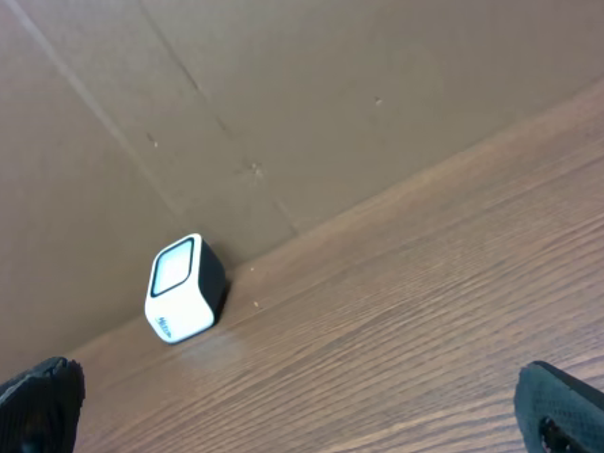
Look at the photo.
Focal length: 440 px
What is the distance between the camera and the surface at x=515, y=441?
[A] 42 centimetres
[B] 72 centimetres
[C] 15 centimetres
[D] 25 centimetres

D

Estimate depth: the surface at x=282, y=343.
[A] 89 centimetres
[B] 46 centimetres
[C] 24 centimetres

B

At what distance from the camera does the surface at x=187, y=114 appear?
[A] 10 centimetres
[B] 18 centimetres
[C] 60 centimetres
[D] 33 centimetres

C

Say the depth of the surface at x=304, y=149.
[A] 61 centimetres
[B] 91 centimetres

A

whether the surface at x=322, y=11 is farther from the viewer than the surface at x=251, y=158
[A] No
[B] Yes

A

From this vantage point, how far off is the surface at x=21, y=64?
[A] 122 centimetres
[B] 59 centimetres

B

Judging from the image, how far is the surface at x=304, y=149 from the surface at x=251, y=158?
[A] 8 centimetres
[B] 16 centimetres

A

